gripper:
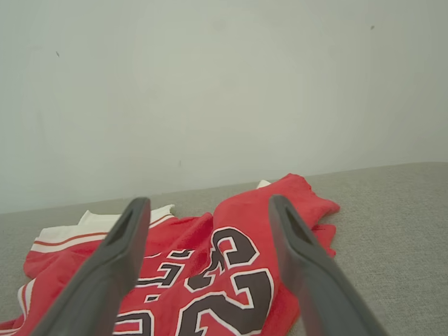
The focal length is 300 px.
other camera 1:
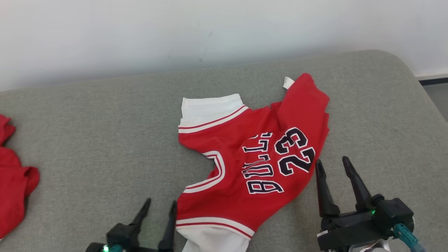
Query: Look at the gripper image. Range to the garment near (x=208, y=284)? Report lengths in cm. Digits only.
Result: 22.0
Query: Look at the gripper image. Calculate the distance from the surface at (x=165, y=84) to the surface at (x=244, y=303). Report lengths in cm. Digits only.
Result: 48.7
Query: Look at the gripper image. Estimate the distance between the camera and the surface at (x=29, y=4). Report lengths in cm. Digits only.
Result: 54.7
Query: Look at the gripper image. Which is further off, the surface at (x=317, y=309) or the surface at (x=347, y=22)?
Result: surface at (x=347, y=22)
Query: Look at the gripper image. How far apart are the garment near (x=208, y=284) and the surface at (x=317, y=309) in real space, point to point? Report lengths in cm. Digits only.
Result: 16.8
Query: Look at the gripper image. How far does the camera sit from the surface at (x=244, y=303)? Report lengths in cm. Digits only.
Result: 18.2
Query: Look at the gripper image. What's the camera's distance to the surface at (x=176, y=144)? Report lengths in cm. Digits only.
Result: 62.2
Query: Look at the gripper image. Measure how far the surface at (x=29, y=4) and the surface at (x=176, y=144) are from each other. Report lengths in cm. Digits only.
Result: 36.3
